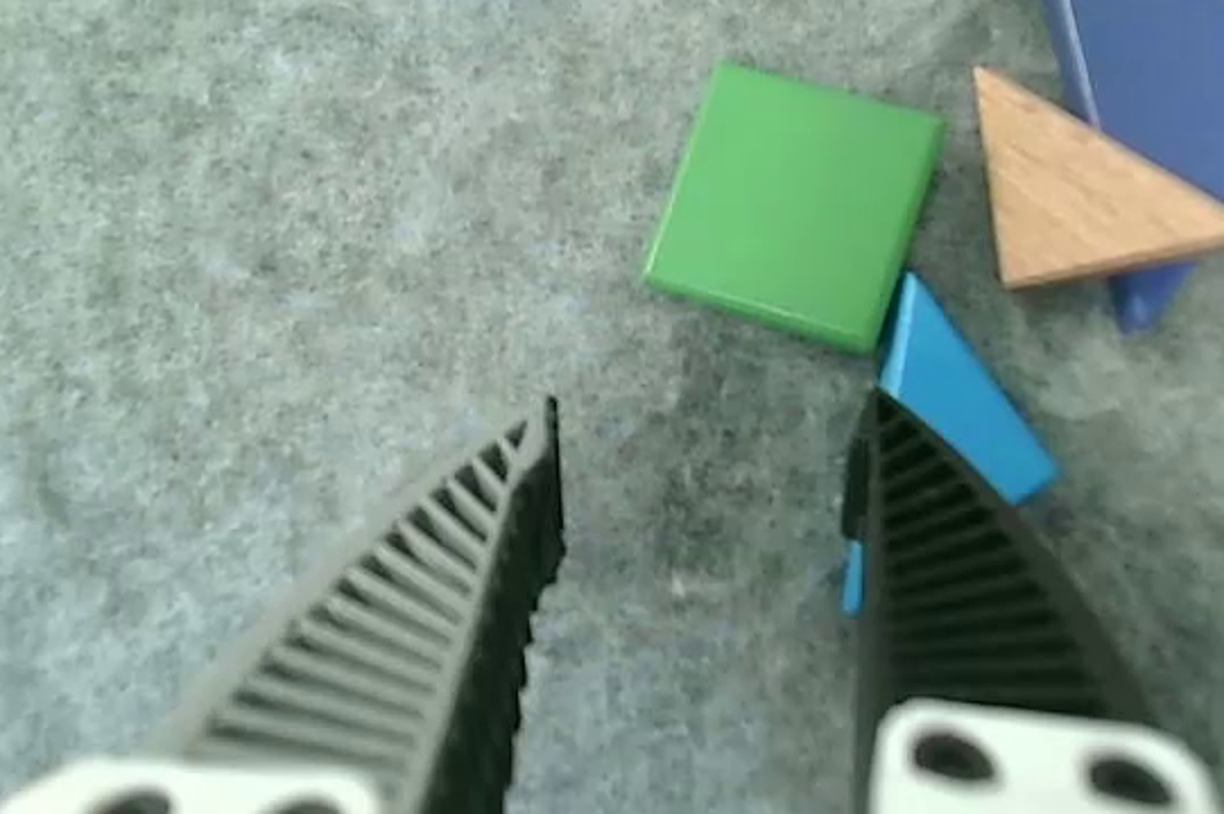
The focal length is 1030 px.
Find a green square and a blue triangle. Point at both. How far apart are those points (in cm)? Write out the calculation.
Green square: at (804, 177), depth ≈ 13.6 cm
Blue triangle: at (1182, 73), depth ≈ 13.6 cm
Difference across the image ≈ 5.1 cm
Depth difference = 13.6 − 13.6 = 0.0 cm
Total distance = √(difference across the image² + depth difference²) = √(5.1² + 0.0²) = 5.1 cm
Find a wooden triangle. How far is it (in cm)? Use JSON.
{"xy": [1087, 209], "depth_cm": 12.6}
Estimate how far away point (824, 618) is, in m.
0.134
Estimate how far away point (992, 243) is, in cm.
14.1
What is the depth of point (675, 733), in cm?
13.3
